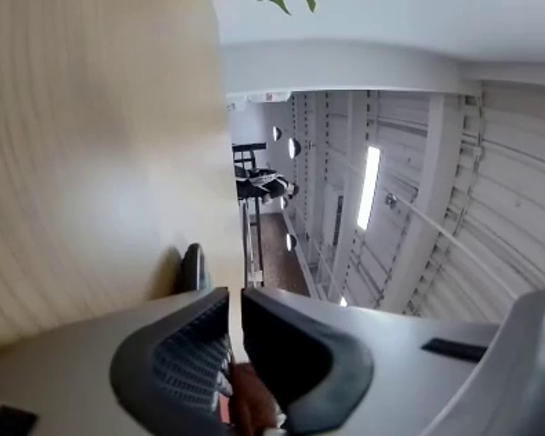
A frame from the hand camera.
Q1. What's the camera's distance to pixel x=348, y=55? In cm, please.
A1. 101.7 cm.

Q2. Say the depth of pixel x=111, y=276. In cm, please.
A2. 6.7 cm.

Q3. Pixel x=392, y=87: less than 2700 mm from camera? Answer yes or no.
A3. Yes.

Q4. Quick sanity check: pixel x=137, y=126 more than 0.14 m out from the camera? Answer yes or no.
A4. No.

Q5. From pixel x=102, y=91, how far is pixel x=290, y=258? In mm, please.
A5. 5058 mm.

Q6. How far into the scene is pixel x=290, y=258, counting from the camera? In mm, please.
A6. 4987 mm.

